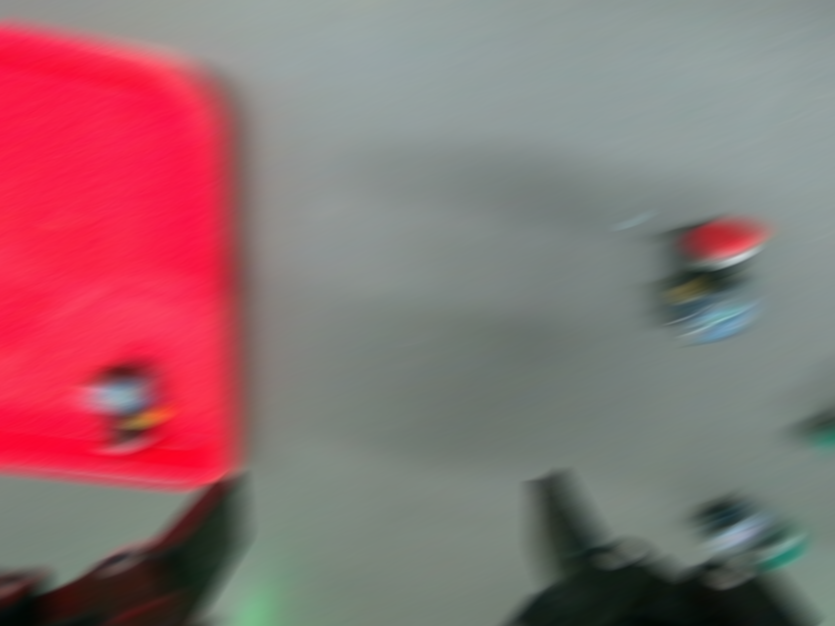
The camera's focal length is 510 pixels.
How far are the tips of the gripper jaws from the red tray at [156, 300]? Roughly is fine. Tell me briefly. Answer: roughly 282mm
